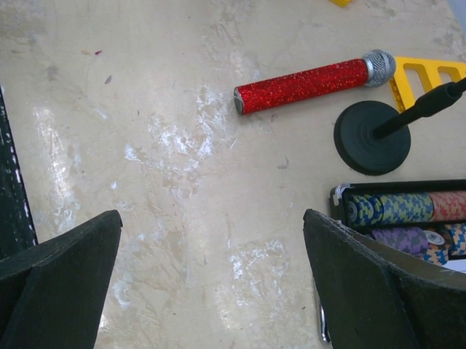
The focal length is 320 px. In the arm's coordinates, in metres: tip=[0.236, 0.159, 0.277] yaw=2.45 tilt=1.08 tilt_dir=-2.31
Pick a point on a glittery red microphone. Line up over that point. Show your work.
Glittery red microphone: at (368, 70)
Where the gripper would land: (194, 254)
Gap right in the picture ≈ 0.232 m
Gap up in the picture ≈ 0.244 m
Picture right, in the arm's axes = (cos(yaw), sin(yaw)) = (cos(2.45), sin(2.45)) = (-0.770, 0.638)
Picture up, in the arm's axes = (-sin(yaw), cos(yaw)) = (-0.638, -0.770)
Move = gap right × picture right + gap up × picture up = 0.232 × (-0.770, 0.638) + 0.244 × (-0.638, -0.770) = (-0.334, -0.040) m
Target = tip + move = (0.236, 0.159) + (-0.334, -0.040) = (-0.098, 0.119) m
Distance to move = √((-0.334)² + (-0.040)²) = 0.336 m
Lined up already (within 0.02 m)? 0.336 ≥ 0.02, so no
